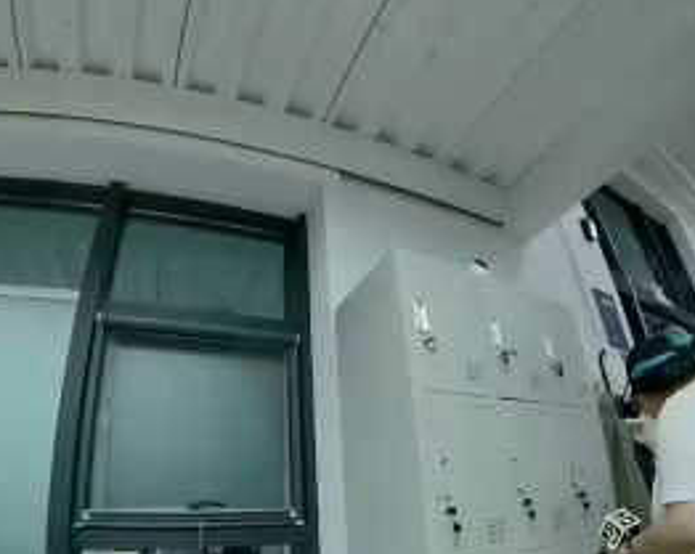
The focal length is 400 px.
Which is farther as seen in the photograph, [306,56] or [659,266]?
[659,266]

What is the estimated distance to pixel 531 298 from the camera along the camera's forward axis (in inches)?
58.76

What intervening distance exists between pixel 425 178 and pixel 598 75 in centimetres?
107.1

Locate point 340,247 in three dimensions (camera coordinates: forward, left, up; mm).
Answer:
(1811, 29, 131)

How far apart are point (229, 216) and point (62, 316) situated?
0.96 metres

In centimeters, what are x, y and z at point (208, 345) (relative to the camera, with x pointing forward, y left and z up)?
(165.6, 60.0, -28.0)

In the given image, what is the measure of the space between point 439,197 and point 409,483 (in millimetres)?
1776

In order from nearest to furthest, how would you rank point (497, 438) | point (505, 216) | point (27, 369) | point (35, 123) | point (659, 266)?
point (497, 438), point (27, 369), point (35, 123), point (505, 216), point (659, 266)

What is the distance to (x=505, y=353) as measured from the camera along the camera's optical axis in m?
1.24

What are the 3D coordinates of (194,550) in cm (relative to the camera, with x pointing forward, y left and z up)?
(117.0, 56.5, -97.1)

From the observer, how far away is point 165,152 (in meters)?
1.76

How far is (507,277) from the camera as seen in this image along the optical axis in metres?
2.32

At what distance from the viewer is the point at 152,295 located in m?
1.76

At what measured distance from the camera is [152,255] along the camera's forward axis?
6.151 ft

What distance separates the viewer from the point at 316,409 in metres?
1.55

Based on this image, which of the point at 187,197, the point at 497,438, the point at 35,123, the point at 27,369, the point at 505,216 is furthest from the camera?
the point at 505,216

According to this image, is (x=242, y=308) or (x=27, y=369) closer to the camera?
(x=27, y=369)

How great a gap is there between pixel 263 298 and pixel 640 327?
3.80 metres

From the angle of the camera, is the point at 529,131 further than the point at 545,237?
No

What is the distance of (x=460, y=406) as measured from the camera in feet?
3.38

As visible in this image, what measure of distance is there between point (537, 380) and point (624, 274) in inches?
149.04

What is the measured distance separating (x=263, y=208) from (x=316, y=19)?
36.23 inches

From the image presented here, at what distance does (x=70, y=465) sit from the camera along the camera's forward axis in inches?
42.24
